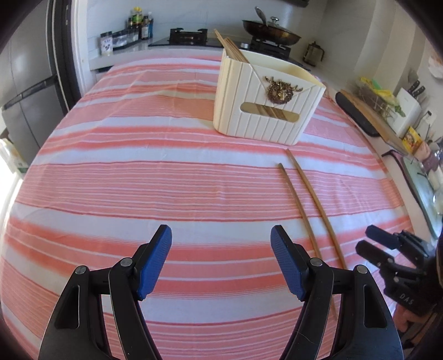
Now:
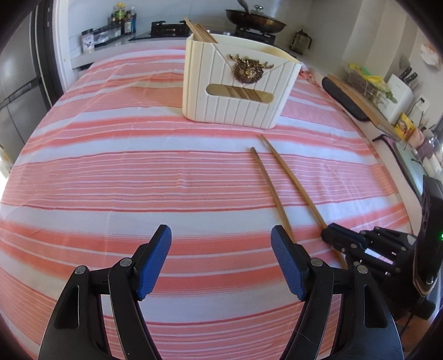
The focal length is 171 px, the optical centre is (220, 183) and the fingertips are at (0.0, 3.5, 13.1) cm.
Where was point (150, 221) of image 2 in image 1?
[191, 230]
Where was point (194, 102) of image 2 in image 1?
[228, 117]
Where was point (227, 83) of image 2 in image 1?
[260, 103]
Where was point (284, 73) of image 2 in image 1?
[311, 96]
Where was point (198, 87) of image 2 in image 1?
[233, 104]
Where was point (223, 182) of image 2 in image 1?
[256, 195]
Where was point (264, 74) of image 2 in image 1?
[294, 96]
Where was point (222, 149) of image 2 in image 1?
[254, 163]
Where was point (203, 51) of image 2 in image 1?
[241, 71]
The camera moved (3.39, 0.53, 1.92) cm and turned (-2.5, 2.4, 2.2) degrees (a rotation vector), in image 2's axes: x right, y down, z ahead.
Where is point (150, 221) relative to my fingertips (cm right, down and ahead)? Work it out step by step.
Same point in image 1: (191, 230)
Lens distortion: too large to triangulate
Estimated depth ≈ 15.5 cm
Right of the camera ≈ -6.9 cm
Down from the camera ≈ 3.8 cm
From the fingertips = (right, down, depth) - fingertips = (-6.9, 3.8, 15.5) - (0.0, 3.5, 13.1) = (-6.9, 0.3, 2.4) cm
Between the fingers? no
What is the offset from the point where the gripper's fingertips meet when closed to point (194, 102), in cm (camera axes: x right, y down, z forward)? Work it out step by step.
Same point in image 1: (228, 117)
Lens distortion: too large to triangulate
Estimated depth ≈ 22.2 cm
Right of the camera ≈ -3.6 cm
Down from the camera ≈ -11.5 cm
From the fingertips = (right, down, depth) - fingertips = (-3.6, -11.5, 22.2) - (0.0, 3.5, 13.1) = (-3.6, -15.0, 9.1) cm
Between the fingers? no
